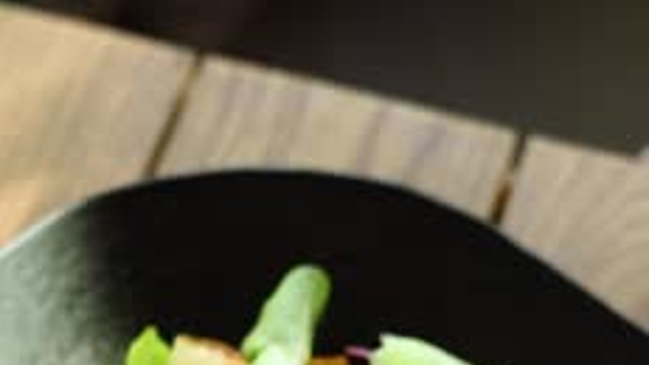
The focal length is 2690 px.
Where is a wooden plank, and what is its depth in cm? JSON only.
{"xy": [335, 136], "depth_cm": 81.6}
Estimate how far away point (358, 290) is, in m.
0.73
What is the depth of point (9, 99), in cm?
81.8
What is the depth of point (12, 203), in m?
0.79
